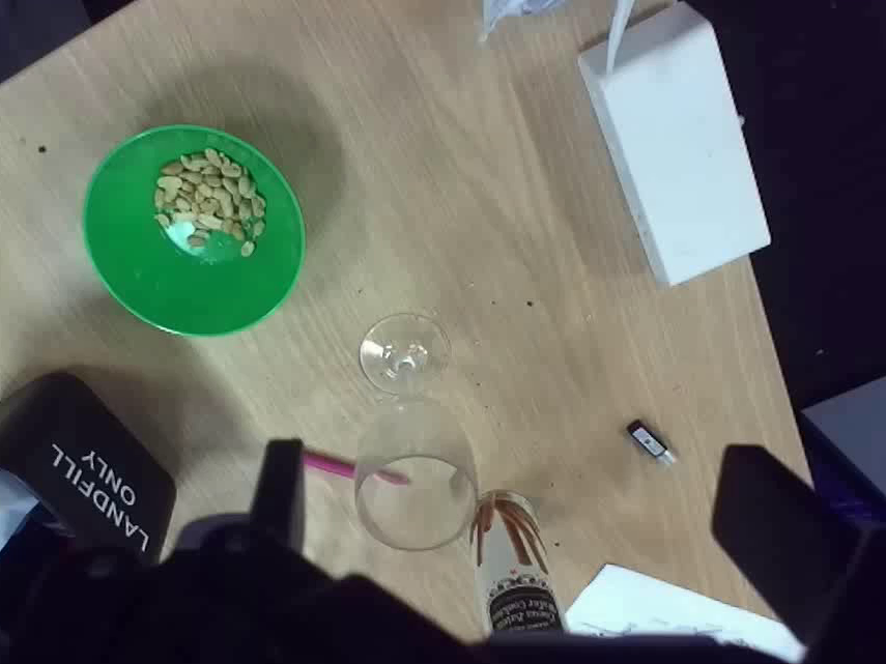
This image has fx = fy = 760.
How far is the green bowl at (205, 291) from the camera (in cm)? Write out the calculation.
Physical size ≈ 15.9 cm
Opposite edges: (83, 230), (304, 230)
Apparent size = 304 − 83 = 221 px
Depth = focal length × physical size / apparent size = 760 × 15.9 / 221 = 54.7 cm
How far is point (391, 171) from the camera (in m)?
0.58
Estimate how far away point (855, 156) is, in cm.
133.0
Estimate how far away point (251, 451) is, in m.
0.71
